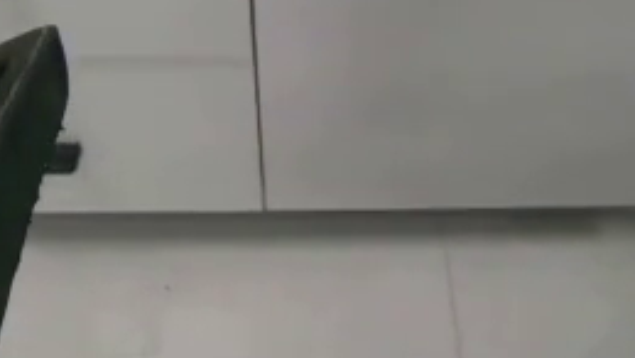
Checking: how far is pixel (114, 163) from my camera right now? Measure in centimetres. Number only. 62.2
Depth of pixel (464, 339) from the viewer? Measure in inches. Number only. 28.9
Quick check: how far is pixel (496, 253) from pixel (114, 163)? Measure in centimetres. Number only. 36.7
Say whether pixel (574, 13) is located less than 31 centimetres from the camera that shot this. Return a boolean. False
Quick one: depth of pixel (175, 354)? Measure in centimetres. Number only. 72.6
